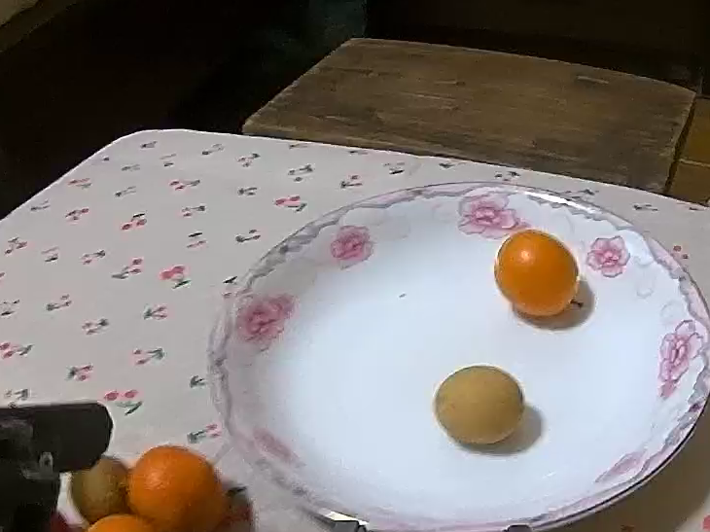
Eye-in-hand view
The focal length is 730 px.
[request] Scanning the photo from top to bottom, which of the tan fruit at pixel column 480, row 407 or the orange at pixel column 537, row 273 would you reach last? Format: JSON
[reply] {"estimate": "the tan fruit"}
[request] If I push the orange at pixel column 537, row 273 from its left side, will it move toward the centre or away from the centre of the photo? Format: JSON
[reply] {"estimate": "away from the centre"}
[request] Measuring sideways from the tan fruit at pixel column 480, row 407, which edge of the frame, right or left, could a ruler reach only in the longest distance? Format: JSON
[reply] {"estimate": "left"}
